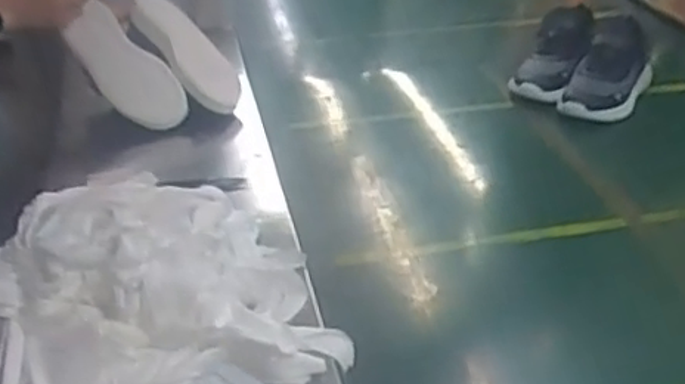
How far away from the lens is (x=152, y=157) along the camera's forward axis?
1.132m

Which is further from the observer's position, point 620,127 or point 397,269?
point 620,127

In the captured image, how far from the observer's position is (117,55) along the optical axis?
1162 millimetres

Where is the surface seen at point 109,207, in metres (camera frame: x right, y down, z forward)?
(-0.216, 0.014, 0.818)

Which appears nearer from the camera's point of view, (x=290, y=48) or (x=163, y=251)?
(x=163, y=251)

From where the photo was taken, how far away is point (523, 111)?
123.9 centimetres

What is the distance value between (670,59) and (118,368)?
1.220 m

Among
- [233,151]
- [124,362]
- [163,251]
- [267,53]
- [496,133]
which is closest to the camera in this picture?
[124,362]

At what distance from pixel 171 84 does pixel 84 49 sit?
12.6 cm

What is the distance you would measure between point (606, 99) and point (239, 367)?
2.234ft

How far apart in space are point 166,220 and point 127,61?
0.409 meters

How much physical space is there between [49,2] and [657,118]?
2.821ft

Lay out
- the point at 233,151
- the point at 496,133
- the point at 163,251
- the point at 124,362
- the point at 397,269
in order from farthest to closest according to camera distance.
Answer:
1. the point at 496,133
2. the point at 233,151
3. the point at 397,269
4. the point at 163,251
5. the point at 124,362

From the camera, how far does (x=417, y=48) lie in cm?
153.3

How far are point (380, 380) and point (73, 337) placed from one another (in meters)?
0.265

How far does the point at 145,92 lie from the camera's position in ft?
3.757

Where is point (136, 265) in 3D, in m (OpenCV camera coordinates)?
(-0.178, 0.063, 0.761)

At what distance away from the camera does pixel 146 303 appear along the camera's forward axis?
73.4 cm

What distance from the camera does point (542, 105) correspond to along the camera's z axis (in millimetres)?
1240

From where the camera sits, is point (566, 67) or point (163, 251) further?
point (566, 67)

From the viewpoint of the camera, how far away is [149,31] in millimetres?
1209

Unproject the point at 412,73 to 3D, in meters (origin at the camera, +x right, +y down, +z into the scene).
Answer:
(0.127, -0.215, 1.572)

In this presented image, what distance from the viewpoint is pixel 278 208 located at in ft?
3.415
